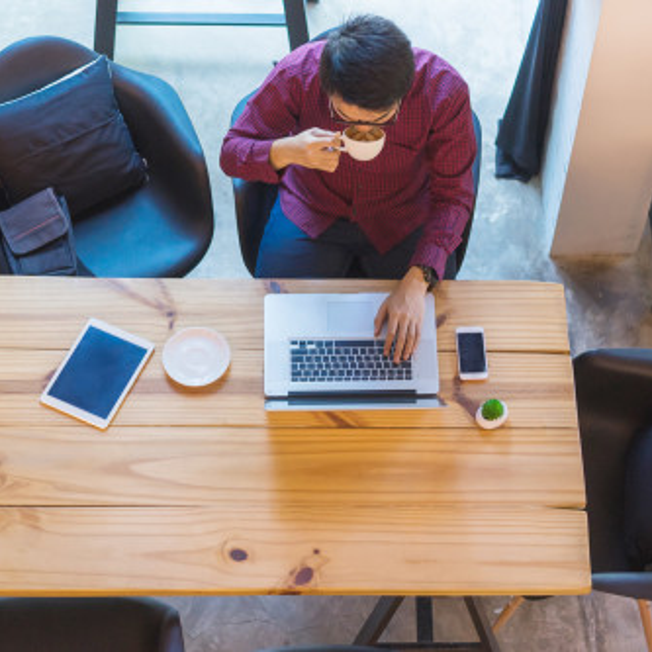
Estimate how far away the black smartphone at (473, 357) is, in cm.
227.7
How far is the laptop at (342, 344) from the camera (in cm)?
225.4
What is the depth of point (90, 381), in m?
2.246
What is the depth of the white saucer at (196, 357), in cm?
227.3
